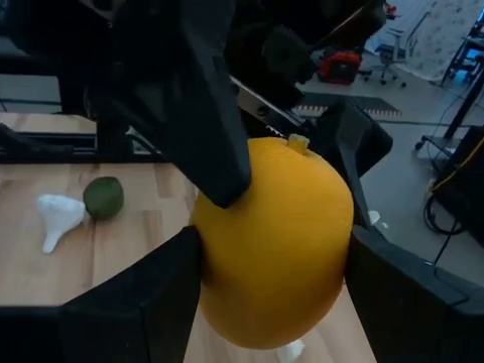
Question: I'm about to grab the round orange toy fruit near 275,238. How wide is it?
Options: 4.3 centimetres | 2.6 centimetres
Answer: 4.3 centimetres

Question: So how long's the round orange toy fruit near 275,238?
Options: 6.3 centimetres | 4.2 centimetres
Answer: 6.3 centimetres

